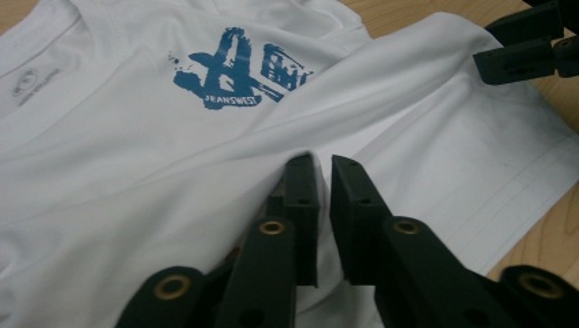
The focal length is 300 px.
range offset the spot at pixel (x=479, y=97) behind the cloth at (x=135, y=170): 0.074 m.
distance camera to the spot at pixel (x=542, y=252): 0.165 m.
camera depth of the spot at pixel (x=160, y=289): 0.060 m.
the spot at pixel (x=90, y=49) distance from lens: 0.173 m.
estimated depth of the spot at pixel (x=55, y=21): 0.178 m.
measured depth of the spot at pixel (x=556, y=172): 0.194 m.
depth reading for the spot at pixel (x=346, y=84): 0.181 m.
